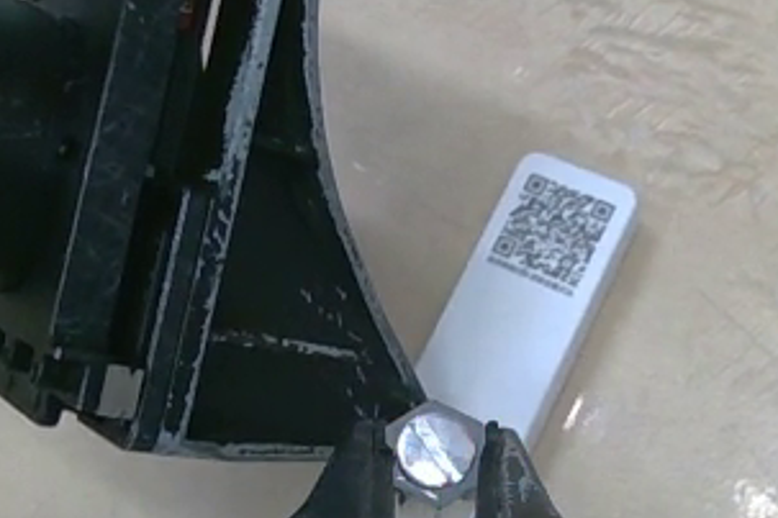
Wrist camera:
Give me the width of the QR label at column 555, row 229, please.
2.5 cm.
